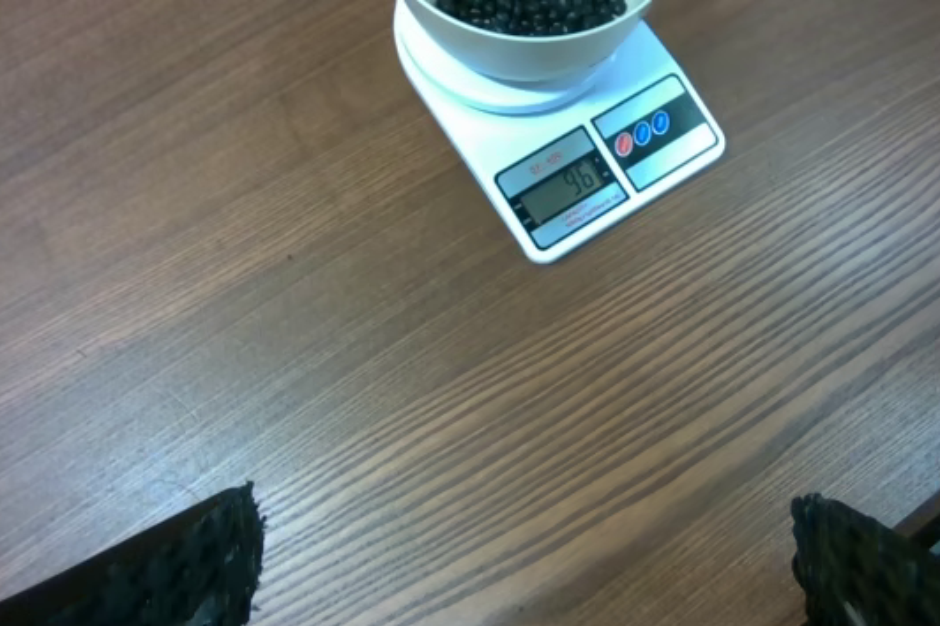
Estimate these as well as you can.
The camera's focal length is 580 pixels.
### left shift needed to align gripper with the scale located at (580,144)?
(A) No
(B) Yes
A

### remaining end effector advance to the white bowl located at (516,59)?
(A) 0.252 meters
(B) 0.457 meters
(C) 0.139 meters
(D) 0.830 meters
A

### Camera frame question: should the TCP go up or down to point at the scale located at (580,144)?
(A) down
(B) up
B

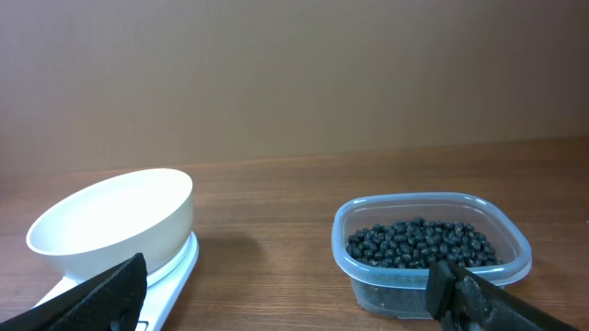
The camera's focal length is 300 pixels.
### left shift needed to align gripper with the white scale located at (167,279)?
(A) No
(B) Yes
B

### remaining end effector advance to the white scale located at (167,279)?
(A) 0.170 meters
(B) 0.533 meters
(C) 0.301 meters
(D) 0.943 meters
A

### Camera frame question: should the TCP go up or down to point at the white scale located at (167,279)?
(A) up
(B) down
B

